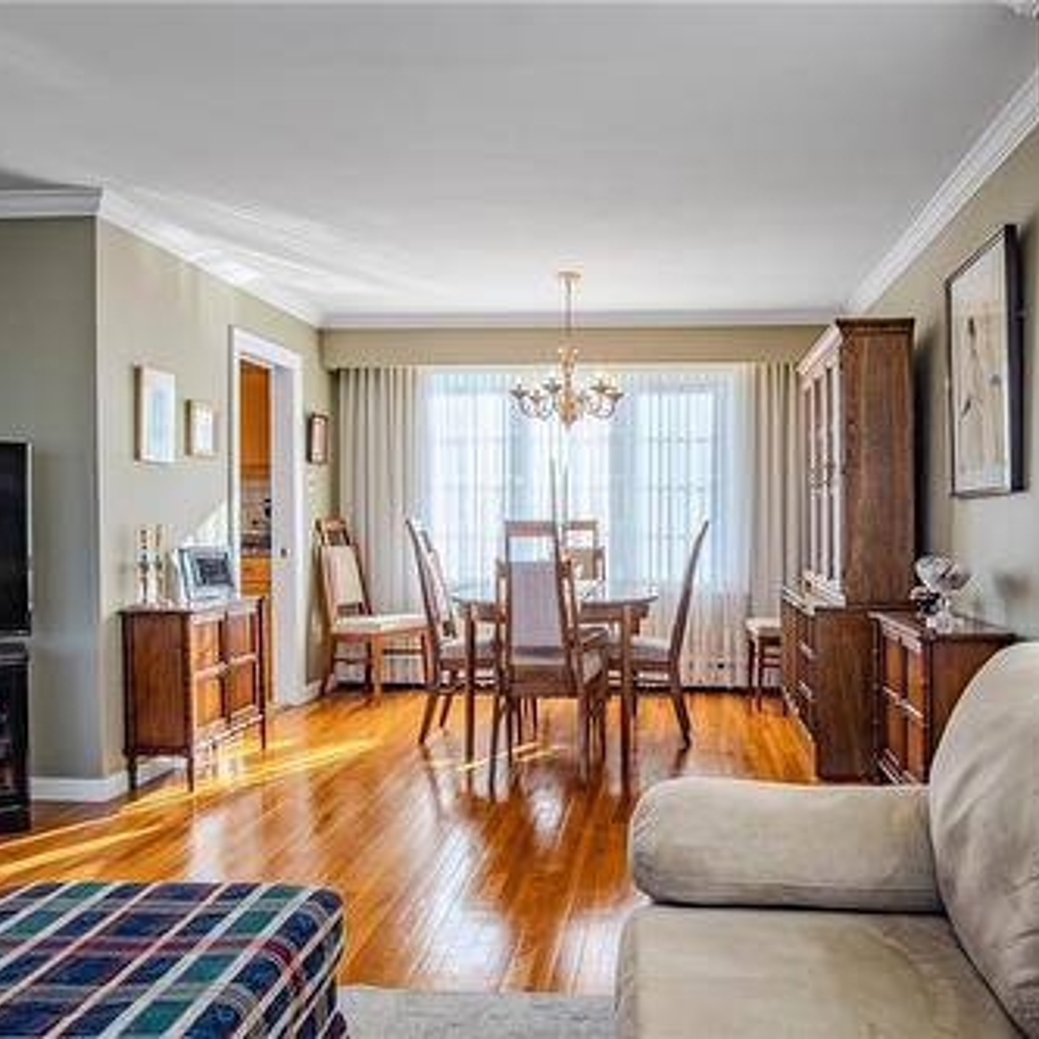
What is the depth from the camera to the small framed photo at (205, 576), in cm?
461.3
